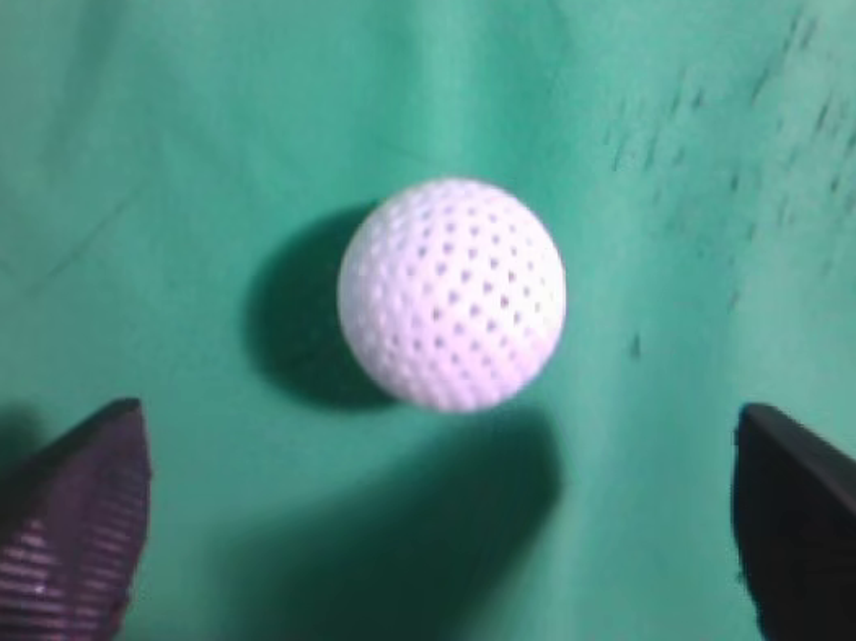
Looking at the small white dimpled ball located at <450, 286>, how wide is it? Answer in centimeters. Roughly is fine. Reply in plain English. -> The small white dimpled ball located at <450, 286> is roughly 4 centimetres across.
